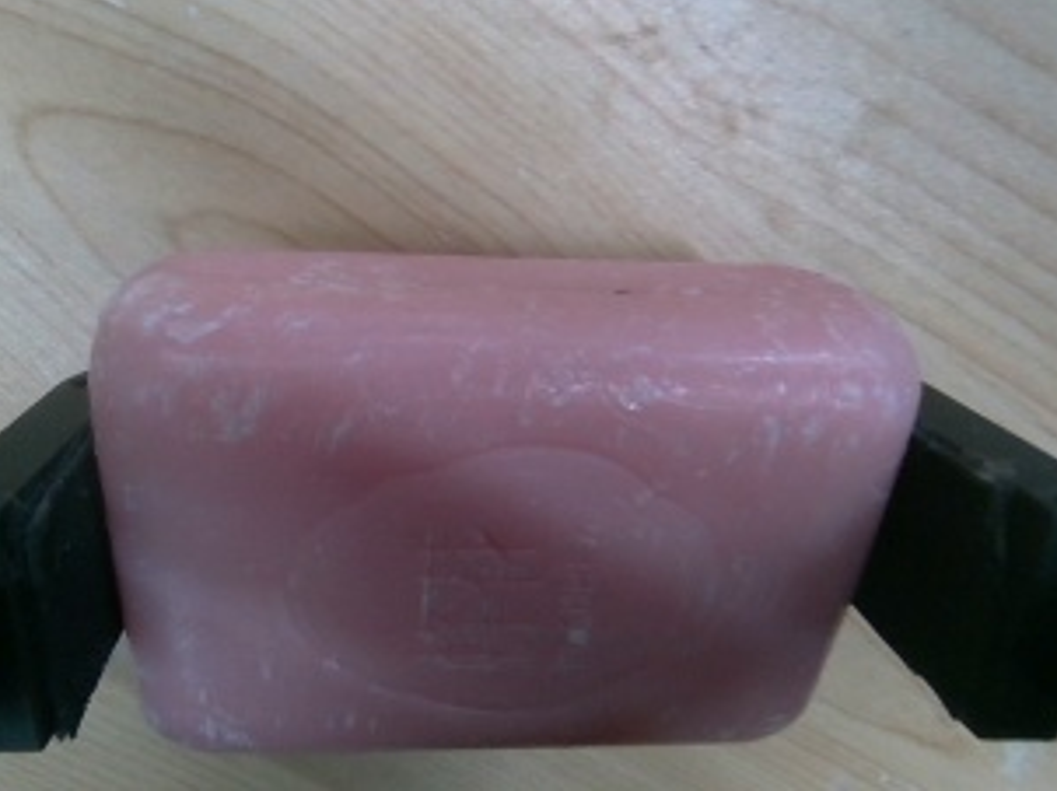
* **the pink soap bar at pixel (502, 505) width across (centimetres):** 4.9
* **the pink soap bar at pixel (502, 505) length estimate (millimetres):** 71
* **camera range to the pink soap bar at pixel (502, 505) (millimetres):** 65
